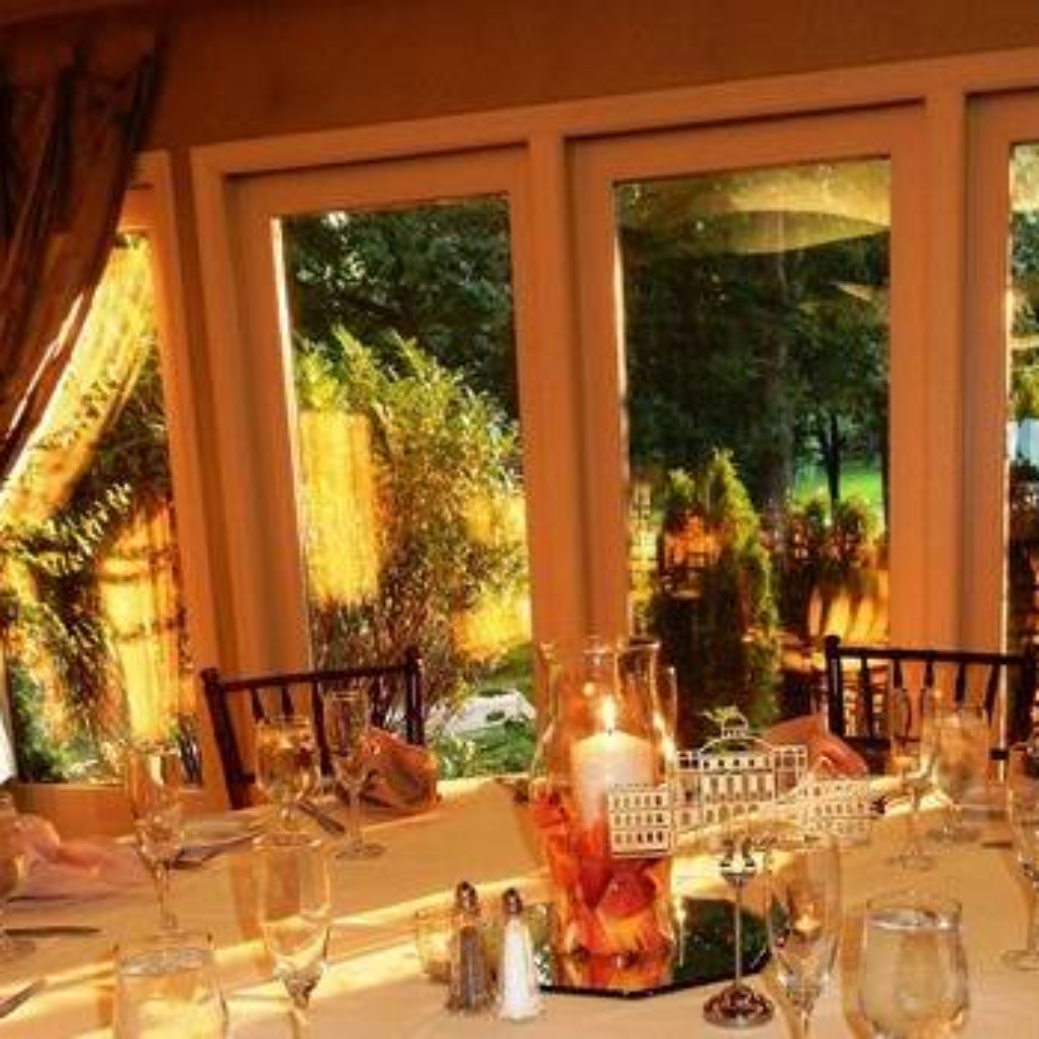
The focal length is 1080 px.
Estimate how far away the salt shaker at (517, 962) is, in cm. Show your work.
Edge pixels: (518, 889), (518, 1020)
Actual span: about 12.2 cm
Span in the image = 1020 - 889 = 131 px
Distance from the camera = focal length * actual span / span in the image = 1080 * 12.2 / 131 = 100.6 cm
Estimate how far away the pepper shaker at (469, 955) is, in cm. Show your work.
Edge pixels: (471, 882), (465, 1013)
Actual span: about 12.4 cm
Span in the image = sqrt((471 - 465)^2 + (1013 - 882)^2) = 131 px
Distance from the camera = focal length * actual span / span in the image = 1080 * 12.4 / 131 = 102.2 cm
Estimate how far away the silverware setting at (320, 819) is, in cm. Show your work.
Edge pixels: (302, 800), (343, 835)
Actual span: about 7.9 cm
Span in the image = sqrt((343 - 302)^2 + (835 - 800)^2) = 54 px
Distance from the camera = focal length * actual span / span in the image = 1080 * 7.9 / 54 = 158.0 cm
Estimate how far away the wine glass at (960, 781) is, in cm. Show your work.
Edge pixels: (957, 705), (957, 842)
Actual span: about 17.1 cm
Span in the image = 842 - 705 = 137 px
Distance from the camera = focal length * actual span / span in the image = 1080 * 17.1 / 137 = 134.8 cm
